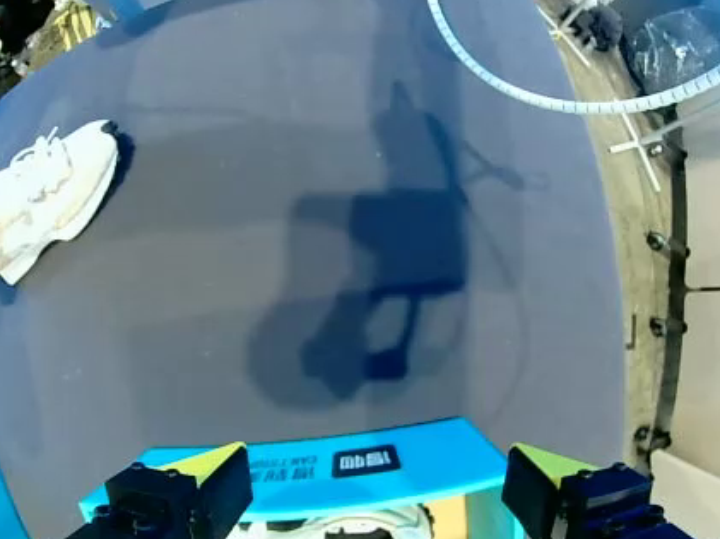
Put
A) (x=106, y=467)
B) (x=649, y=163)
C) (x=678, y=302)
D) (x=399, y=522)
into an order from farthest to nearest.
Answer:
(x=649, y=163), (x=678, y=302), (x=106, y=467), (x=399, y=522)

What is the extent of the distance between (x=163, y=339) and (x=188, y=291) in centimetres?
6.1

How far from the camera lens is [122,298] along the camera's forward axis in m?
0.350

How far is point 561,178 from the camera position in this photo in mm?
378

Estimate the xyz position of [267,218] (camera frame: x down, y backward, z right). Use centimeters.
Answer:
(-5.4, -36.3, -9.5)

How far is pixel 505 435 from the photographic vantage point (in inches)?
13.60

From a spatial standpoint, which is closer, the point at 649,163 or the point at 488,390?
the point at 488,390

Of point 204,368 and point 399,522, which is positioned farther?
point 204,368

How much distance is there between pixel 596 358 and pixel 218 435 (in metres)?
0.444

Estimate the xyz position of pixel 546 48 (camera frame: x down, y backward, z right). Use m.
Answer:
(-0.329, -0.400, 0.257)

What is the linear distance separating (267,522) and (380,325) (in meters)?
0.216

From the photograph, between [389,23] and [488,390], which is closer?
[488,390]

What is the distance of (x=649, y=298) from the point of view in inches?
46.10

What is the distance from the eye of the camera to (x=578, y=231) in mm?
372

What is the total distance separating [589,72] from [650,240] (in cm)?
83.0

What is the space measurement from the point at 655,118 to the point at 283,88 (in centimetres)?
190.5

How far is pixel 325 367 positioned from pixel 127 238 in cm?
27.3

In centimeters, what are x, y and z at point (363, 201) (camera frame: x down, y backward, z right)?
(-7.0, -36.7, 0.3)

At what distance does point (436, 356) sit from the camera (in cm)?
35.2

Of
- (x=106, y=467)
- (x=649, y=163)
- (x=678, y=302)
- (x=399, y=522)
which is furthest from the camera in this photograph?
(x=649, y=163)

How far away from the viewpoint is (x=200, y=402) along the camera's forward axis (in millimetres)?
341

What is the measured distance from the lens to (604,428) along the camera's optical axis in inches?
13.73

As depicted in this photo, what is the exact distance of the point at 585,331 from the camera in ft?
1.182
